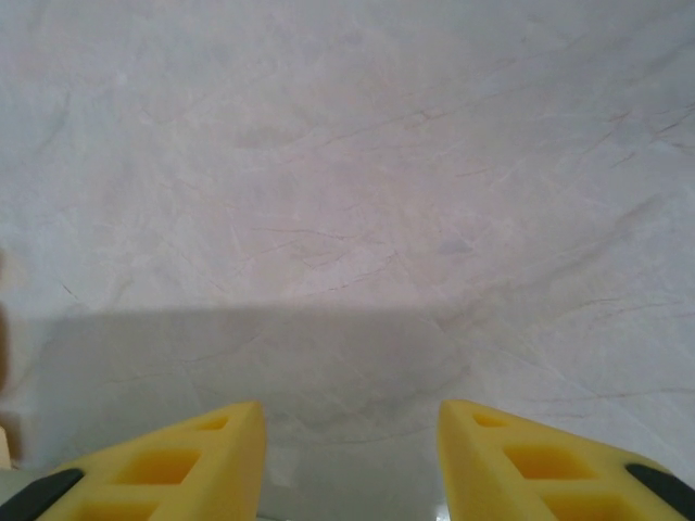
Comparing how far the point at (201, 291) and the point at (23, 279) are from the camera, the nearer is the point at (201, 291).
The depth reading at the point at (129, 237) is 0.275 meters.
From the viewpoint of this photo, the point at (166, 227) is 0.260 meters away.
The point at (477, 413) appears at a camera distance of 0.082 meters.
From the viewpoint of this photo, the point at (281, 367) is 0.227 meters away.
